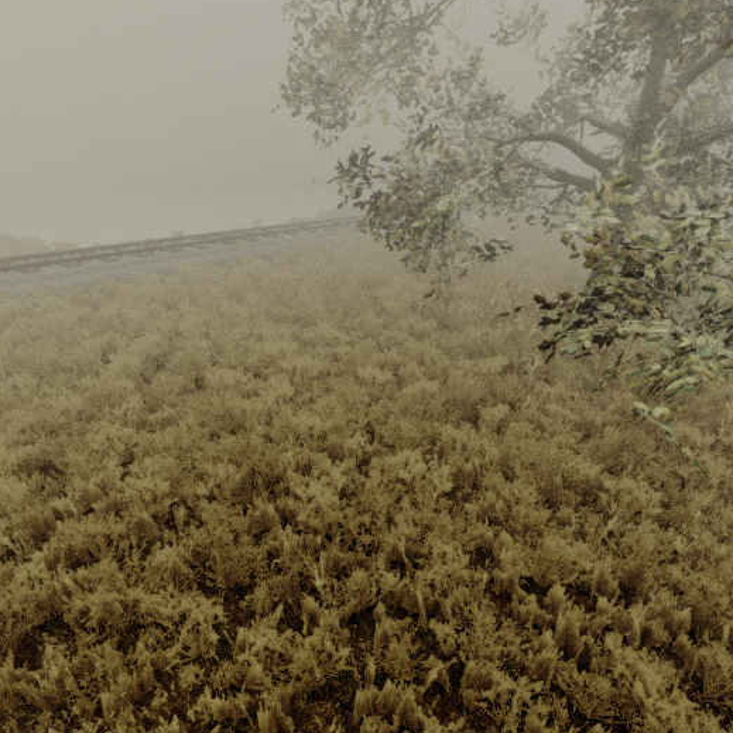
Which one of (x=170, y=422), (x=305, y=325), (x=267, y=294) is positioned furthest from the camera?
(x=267, y=294)

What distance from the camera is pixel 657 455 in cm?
615

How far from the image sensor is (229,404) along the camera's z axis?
6.62 metres

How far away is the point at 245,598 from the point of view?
12.8 feet

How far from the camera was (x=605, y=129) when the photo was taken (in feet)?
35.1

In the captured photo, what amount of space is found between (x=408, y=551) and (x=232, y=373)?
459 centimetres

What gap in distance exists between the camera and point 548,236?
967 inches

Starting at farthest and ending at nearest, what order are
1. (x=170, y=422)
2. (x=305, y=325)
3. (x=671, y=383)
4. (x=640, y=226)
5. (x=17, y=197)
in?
(x=17, y=197)
(x=305, y=325)
(x=170, y=422)
(x=640, y=226)
(x=671, y=383)

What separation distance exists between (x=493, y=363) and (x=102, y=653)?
267 inches

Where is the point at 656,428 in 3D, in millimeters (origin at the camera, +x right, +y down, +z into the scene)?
(4233, 934, 6757)

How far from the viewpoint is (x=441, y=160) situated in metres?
9.50

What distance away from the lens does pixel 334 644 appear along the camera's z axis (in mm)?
3493

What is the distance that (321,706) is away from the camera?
10.8ft

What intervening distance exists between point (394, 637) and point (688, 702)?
2004mm

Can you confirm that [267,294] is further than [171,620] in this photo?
Yes

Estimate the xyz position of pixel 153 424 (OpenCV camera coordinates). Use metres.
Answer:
(-3.27, 0.90, 6.75)

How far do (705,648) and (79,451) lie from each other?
6749 mm

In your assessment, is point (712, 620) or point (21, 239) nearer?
point (712, 620)

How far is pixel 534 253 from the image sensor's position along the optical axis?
19436 millimetres

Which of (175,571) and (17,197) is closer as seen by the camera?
(175,571)

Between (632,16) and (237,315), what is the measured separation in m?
9.07
